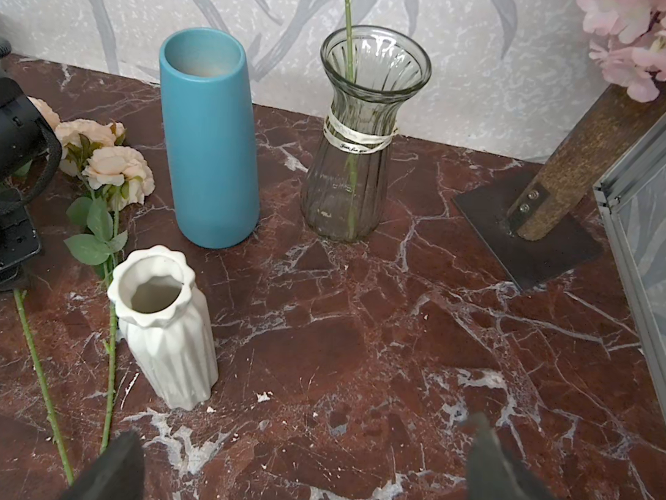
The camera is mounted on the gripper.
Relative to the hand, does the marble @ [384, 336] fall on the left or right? right
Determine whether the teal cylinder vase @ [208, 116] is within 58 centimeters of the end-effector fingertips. yes
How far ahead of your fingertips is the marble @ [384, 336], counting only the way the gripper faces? 28 centimeters
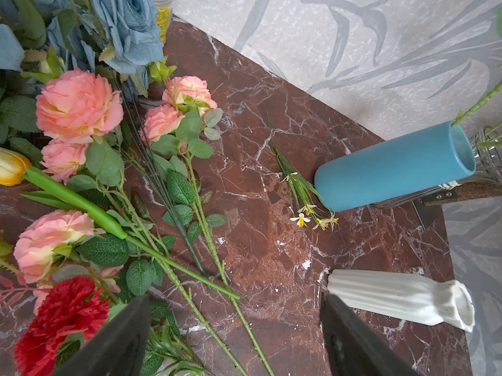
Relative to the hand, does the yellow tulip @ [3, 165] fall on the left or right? left
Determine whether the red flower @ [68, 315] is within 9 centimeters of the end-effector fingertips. no
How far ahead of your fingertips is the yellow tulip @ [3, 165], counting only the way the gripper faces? 13 centimeters
